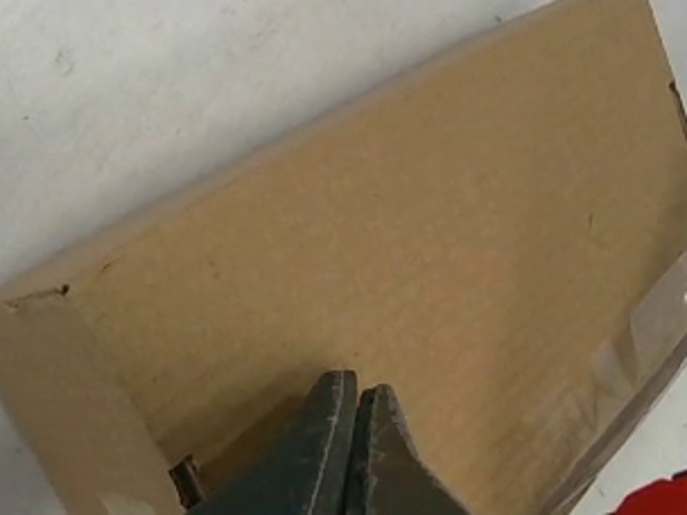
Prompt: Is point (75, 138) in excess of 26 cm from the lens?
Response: no

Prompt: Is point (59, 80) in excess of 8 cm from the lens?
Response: yes

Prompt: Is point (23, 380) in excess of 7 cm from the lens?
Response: yes

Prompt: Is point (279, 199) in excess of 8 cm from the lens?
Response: yes

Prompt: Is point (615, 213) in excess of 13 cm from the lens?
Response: yes

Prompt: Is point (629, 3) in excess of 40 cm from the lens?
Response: no

